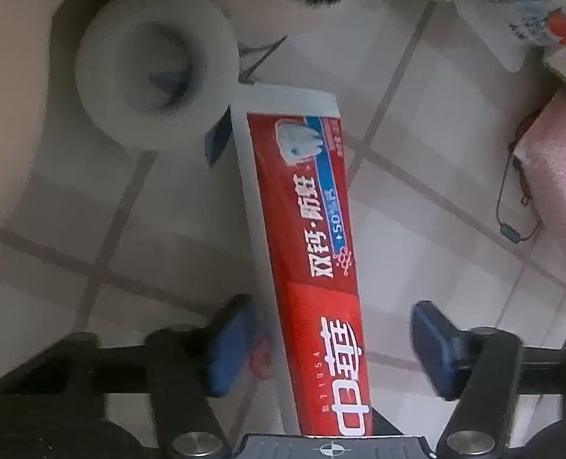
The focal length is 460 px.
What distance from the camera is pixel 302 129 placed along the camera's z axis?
13.8cm

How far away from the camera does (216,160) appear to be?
0.474 feet

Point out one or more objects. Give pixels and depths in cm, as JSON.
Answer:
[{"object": "white tape roll", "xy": [157, 67], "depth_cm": 12.8}, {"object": "red toothpaste tube", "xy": [315, 239], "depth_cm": 12.3}]

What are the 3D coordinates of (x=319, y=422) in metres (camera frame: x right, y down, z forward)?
(0.009, 0.053, 0.119)

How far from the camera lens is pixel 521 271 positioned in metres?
0.239

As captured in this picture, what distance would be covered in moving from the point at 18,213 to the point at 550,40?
0.208 m

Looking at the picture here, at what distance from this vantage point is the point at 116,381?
8.5 centimetres

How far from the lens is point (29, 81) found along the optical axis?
66mm

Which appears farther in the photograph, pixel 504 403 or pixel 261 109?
pixel 261 109

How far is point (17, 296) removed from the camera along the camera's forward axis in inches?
4.92

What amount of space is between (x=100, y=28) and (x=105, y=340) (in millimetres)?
96

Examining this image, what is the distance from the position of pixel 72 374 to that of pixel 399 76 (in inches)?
5.90

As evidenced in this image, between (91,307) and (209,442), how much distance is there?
87 mm

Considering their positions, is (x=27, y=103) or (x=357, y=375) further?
(x=357, y=375)

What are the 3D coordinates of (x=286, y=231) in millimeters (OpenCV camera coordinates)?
(1, 1, 123)

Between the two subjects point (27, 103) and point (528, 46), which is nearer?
point (27, 103)

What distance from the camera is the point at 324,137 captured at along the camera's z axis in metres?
0.138

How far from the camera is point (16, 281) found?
0.124 meters
